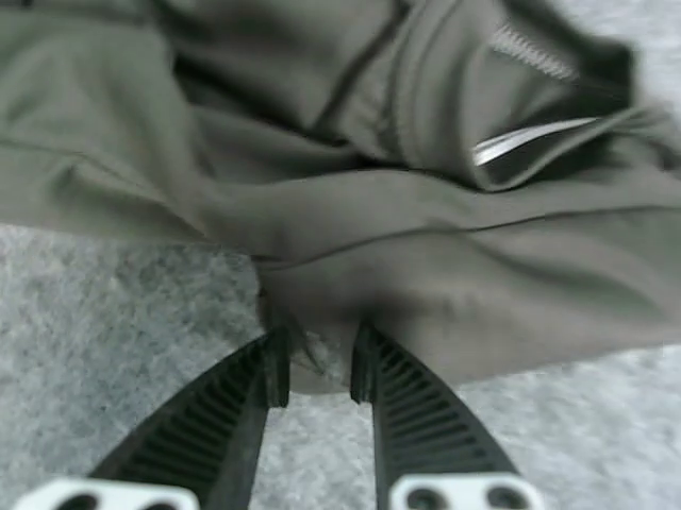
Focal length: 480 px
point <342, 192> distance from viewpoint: 5.5in
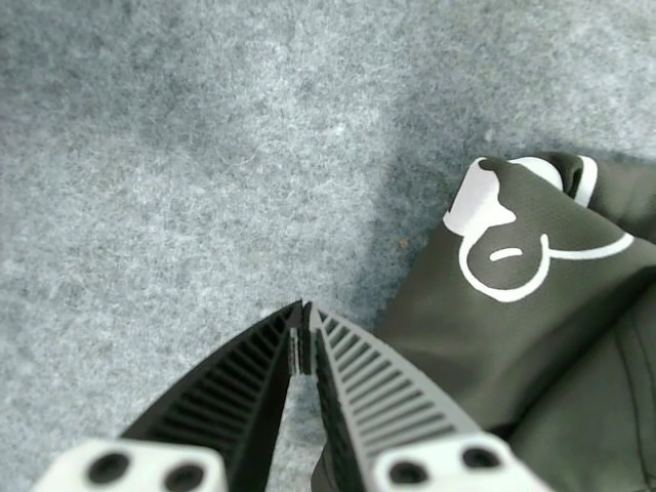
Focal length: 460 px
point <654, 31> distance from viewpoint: 6.4in
